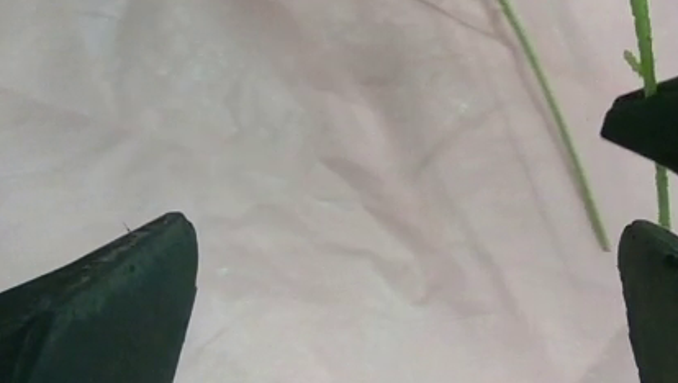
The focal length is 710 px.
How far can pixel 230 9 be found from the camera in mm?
371

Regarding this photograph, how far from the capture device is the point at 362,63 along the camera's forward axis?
1.349 feet

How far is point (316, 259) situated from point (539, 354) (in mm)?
172

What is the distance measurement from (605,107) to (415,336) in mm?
237

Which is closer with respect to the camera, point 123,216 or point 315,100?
point 123,216

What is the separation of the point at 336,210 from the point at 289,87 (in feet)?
0.235

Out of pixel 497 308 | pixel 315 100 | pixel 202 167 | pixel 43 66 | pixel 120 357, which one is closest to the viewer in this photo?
pixel 120 357

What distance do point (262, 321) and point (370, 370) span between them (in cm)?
7.0

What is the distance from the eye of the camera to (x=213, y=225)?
1.186ft

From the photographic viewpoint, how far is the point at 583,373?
473 millimetres

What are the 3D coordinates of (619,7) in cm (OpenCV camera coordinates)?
(22.2, -14.5, 52.9)

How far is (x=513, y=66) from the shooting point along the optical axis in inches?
18.56

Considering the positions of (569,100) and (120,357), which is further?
(569,100)

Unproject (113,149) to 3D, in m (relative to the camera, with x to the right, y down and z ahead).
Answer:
(-0.104, -0.020, 0.342)

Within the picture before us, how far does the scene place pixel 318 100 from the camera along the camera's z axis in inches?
15.42

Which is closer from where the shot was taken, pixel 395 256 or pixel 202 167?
pixel 202 167

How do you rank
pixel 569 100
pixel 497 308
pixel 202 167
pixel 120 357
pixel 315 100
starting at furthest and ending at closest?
pixel 569 100 > pixel 497 308 > pixel 315 100 > pixel 202 167 > pixel 120 357

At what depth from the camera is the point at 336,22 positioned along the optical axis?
40.5cm

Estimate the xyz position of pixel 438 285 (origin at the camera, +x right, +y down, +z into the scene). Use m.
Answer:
(0.060, 0.055, 0.422)

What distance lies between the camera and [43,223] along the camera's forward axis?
0.325 metres

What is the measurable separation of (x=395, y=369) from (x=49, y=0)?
0.846 feet

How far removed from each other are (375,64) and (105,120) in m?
0.156

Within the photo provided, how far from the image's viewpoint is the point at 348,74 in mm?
404
